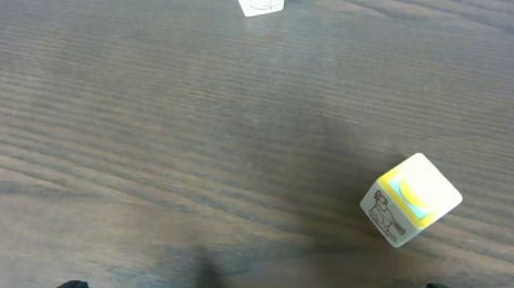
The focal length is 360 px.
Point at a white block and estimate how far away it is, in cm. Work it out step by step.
Location: (411, 196)
Edges: (373, 224), (441, 174)
Span in the image = √((441 - 373)² + (224 - 174)²) = 84 px
Physical span ≈ 4.1 cm
Distance = focal length · physical span / span in the image = 360 · 4.1 / 84 = 17.6 cm
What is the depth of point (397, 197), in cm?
16.4
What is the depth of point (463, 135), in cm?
21.7
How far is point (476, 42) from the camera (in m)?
0.254
